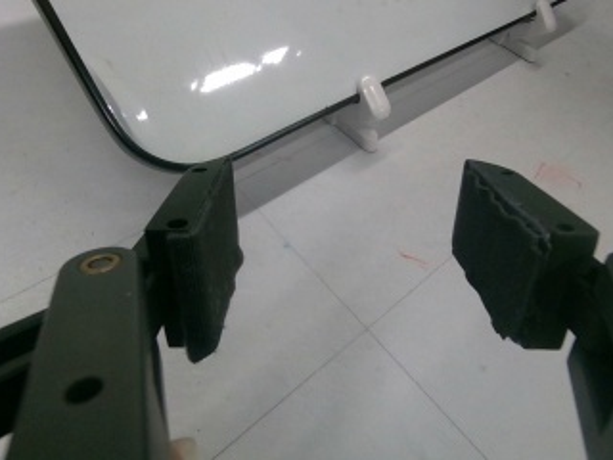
**does the surface at (451, 127) exceed 510 mm in distance from the camera**
nope

**What's nearer the camera in this picture, the surface at (468, 353) or the surface at (136, 204)?**
the surface at (468, 353)

**Compare the depth of the surface at (608, 209) and the surface at (560, 441). Which is farther?**
the surface at (608, 209)

**Distance of the surface at (198, 125) from the lens?**
approx. 164 mm

**How far does the camera sit from the surface at (173, 89)?**
approx. 160 mm

